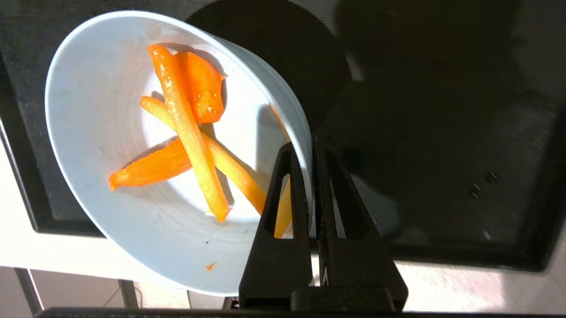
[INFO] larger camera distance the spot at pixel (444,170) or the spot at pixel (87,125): The spot at pixel (444,170).
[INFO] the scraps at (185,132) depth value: 14.7 centimeters.
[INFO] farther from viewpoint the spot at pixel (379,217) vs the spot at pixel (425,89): The spot at pixel (379,217).
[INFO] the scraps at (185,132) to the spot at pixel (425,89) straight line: 13.3 centimeters.
